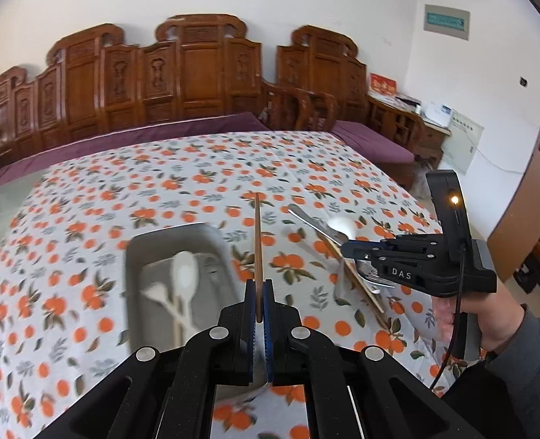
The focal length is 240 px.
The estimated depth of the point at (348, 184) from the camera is 53.3 centimetres.
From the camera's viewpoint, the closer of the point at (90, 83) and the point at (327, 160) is the point at (327, 160).
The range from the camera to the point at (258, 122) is 115.4 centimetres.
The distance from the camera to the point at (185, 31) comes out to 93.4 centimetres.
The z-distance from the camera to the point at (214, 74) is 112.0 centimetres.
